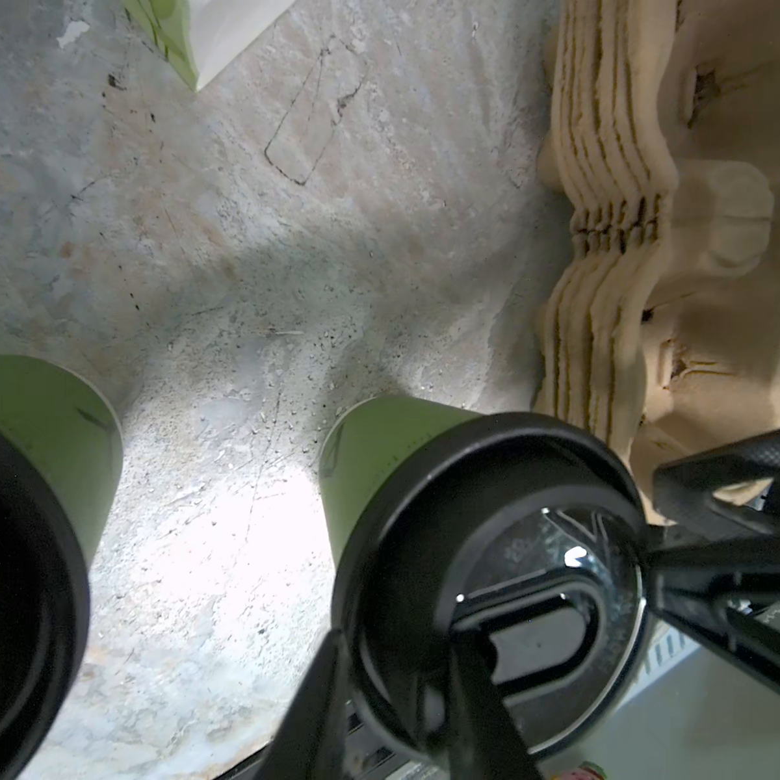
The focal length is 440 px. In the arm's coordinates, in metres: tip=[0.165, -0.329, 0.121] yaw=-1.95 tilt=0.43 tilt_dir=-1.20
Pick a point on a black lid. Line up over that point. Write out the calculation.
Black lid: at (491, 561)
Going straight down, the gripper lands at: (385, 655)
Offset right in the picture ≈ 0.019 m
Offset up in the picture ≈ 0.022 m
Picture right, in the arm's axes = (cos(yaw), sin(yaw)) = (cos(-1.95), sin(-1.95)) = (-0.370, -0.929)
Picture up, in the arm's axes = (-sin(yaw), cos(yaw)) = (0.929, -0.370)
Move = offset right * picture right + offset up * picture up = 0.019 * (-0.370, -0.929) + 0.022 * (0.929, -0.370) = (0.013, -0.026) m
New position = tip + move = (0.165, -0.329) + (0.013, -0.026) = (0.178, -0.355) m
Distance to move = sqrt(0.013^2 + (-0.026)^2) = 0.029 m
Lined up already (within 0.02 m)? 0.029 >= 0.02, so no
